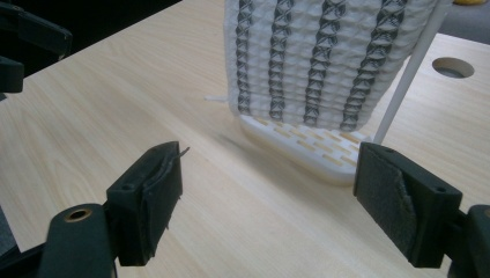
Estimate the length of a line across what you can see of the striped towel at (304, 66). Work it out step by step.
Actual size ≈ 14.1 cm
Edge pixels: (227, 66), (401, 66)
Apparent size = 401 − 227 = 174 px
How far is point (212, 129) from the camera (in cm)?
31.9
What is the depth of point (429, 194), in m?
0.064
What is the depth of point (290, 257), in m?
0.215
